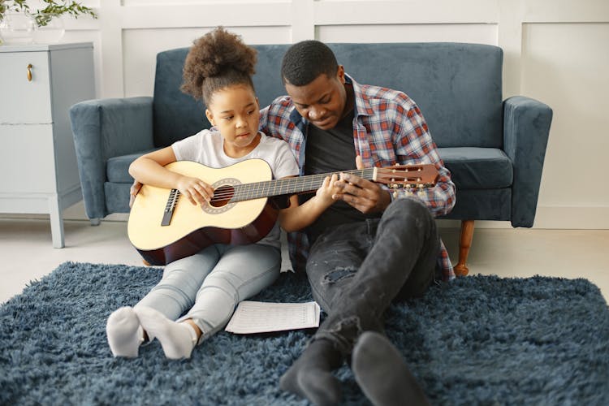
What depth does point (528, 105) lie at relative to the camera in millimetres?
2211

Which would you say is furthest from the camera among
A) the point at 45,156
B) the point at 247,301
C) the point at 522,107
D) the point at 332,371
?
the point at 45,156

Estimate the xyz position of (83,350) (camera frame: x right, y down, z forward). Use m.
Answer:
(-0.52, 0.34, 1.53)

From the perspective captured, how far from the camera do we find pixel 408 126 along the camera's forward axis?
5.81ft

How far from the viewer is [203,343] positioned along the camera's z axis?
1.54 m

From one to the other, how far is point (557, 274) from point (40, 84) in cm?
204

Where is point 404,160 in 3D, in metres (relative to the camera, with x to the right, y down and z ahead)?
(0.28, -0.12, 1.80)

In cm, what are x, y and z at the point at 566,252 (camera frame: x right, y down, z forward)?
(101, 19, 252)

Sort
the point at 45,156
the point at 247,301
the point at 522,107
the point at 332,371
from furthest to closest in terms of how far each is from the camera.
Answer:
the point at 45,156 → the point at 522,107 → the point at 247,301 → the point at 332,371

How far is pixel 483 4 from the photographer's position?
2.74 metres

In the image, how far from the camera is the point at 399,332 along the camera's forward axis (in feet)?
5.11

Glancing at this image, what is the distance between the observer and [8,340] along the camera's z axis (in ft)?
5.20

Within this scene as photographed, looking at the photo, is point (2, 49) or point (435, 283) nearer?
point (435, 283)

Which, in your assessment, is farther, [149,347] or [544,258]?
[544,258]

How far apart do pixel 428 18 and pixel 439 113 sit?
46 cm

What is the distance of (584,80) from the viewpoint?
277 centimetres

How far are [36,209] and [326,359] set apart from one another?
1.85m

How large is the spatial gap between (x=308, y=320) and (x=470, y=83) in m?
1.39

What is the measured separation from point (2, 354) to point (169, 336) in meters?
0.42

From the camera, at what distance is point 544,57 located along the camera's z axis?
277 cm

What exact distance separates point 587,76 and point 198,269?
1.93 metres

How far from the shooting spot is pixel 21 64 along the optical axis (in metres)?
2.54

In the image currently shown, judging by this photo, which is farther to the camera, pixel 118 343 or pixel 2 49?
pixel 2 49
